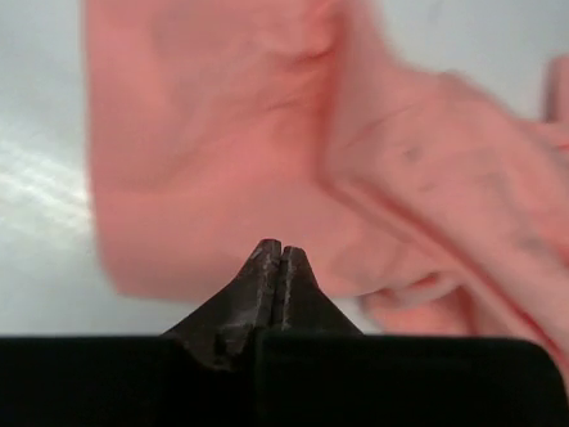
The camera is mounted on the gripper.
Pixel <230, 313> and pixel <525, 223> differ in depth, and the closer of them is pixel <230, 313>.
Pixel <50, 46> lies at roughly 21.1 cm from the camera.
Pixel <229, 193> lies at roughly 22.6 cm from the camera.
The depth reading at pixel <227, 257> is 22.0 cm.
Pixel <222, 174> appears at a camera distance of 22.6 cm.
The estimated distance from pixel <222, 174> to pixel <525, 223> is 13.4 cm.
